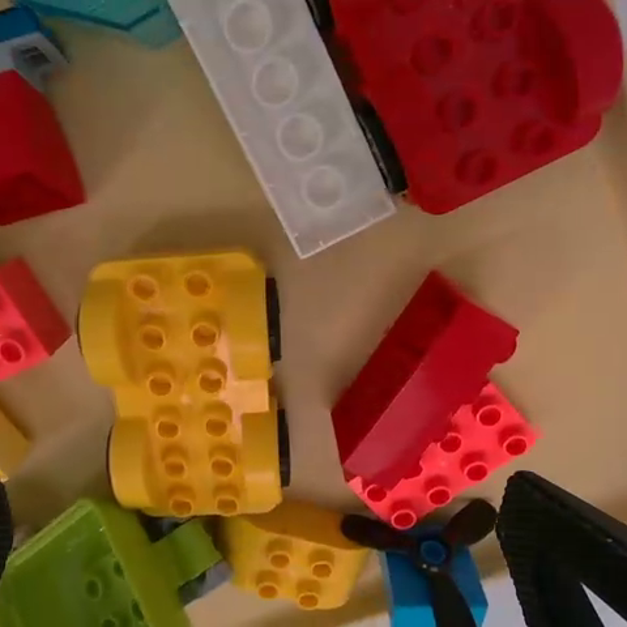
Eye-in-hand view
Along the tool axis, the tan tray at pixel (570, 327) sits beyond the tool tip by 3 inches.
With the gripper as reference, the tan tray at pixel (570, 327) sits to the right.
